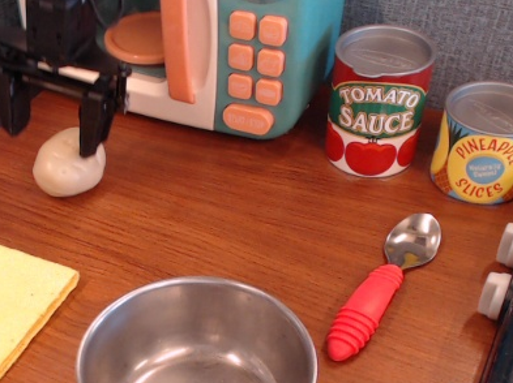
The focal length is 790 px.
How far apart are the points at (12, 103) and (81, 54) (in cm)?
6.1
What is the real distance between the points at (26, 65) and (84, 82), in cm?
4.1
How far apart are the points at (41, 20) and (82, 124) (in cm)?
6.8
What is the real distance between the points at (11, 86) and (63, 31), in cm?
6.1
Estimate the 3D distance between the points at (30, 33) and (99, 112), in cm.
6.3
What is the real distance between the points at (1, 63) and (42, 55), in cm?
3.4
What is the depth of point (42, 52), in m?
0.494
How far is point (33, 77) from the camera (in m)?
0.515
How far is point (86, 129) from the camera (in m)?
0.517
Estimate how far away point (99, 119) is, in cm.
50.9
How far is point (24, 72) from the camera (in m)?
0.515
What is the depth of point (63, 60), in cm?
49.3
